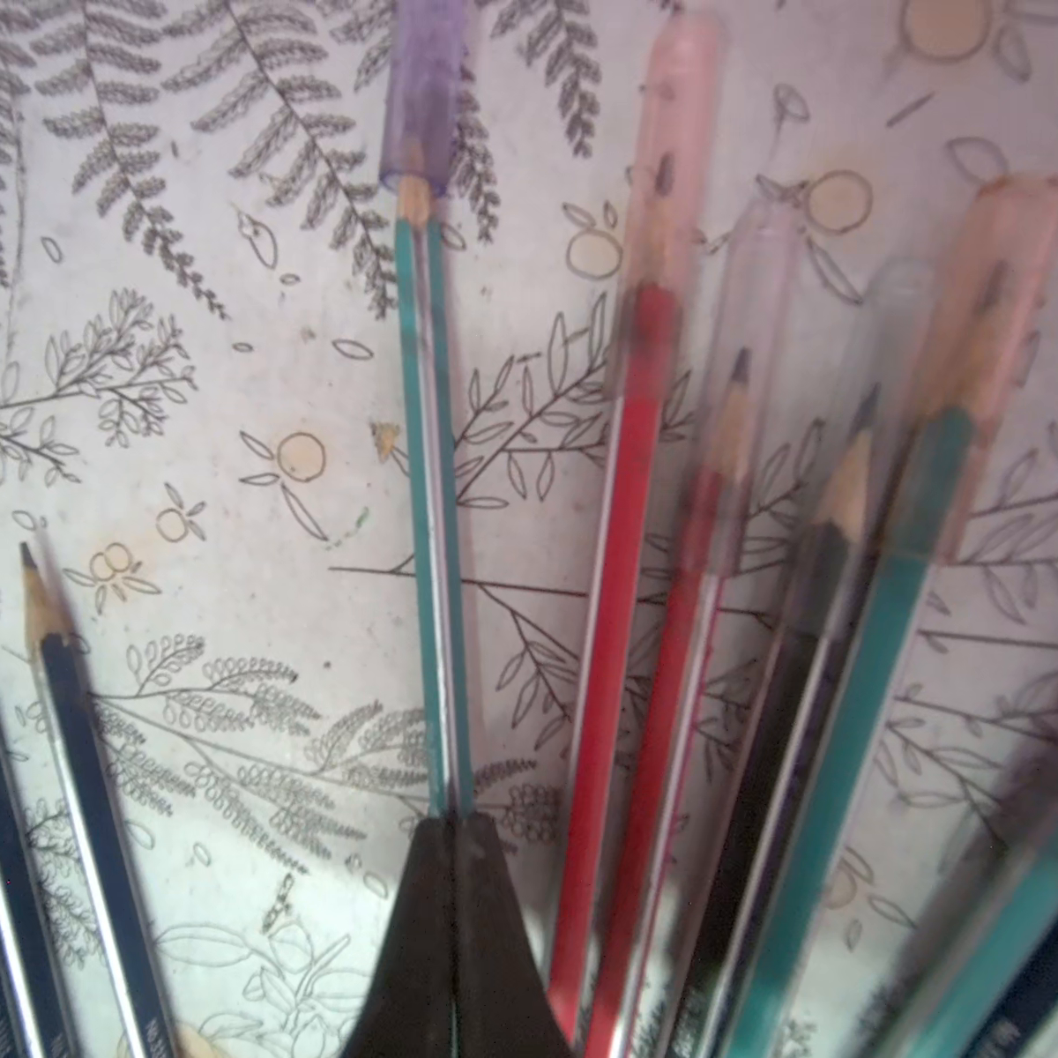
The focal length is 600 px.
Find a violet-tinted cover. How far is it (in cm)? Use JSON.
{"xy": [418, 141], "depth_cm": 9.1}
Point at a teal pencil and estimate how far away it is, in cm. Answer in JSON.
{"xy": [1017, 214], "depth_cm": 7.7}
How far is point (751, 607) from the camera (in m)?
0.092
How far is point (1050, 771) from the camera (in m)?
0.087
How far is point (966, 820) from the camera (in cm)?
9.0
